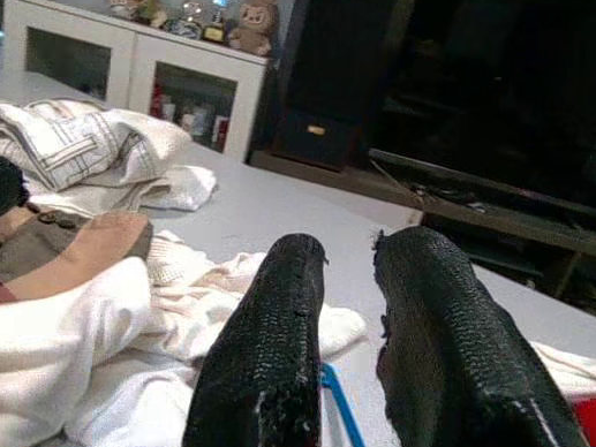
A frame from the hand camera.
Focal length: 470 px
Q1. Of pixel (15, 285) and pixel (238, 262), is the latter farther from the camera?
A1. yes

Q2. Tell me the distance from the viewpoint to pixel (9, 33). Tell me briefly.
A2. That's 126.3 centimetres.

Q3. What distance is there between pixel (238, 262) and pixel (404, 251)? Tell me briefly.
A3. Somewhere around 35.8 centimetres.

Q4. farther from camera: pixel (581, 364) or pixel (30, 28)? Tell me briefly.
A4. Pixel (30, 28) lies farther out.

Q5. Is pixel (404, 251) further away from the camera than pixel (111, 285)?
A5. no

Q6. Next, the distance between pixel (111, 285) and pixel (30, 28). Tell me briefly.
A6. About 131.1 centimetres apart.

